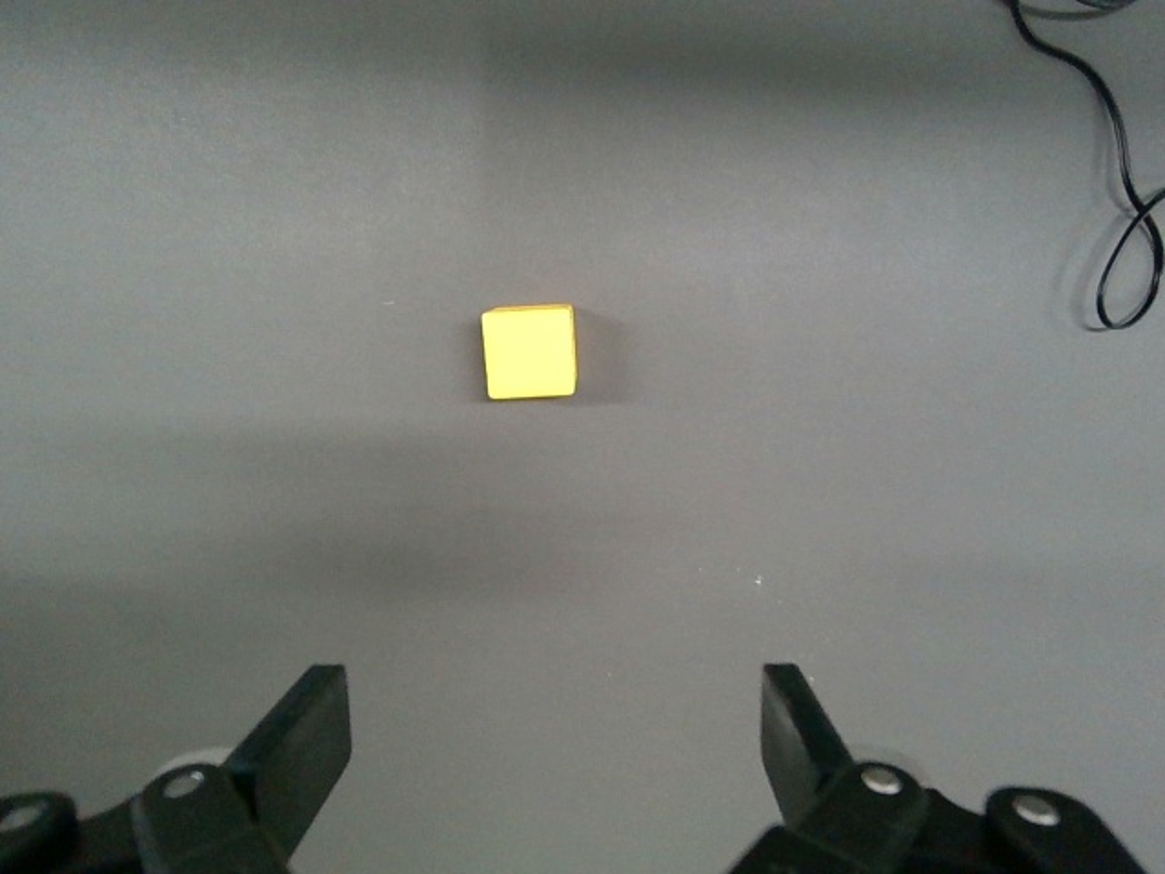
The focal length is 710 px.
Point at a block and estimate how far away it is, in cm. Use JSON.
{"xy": [528, 341], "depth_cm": 40.4}
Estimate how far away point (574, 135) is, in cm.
42.6
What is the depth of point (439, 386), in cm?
46.1
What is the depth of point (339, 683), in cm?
14.8
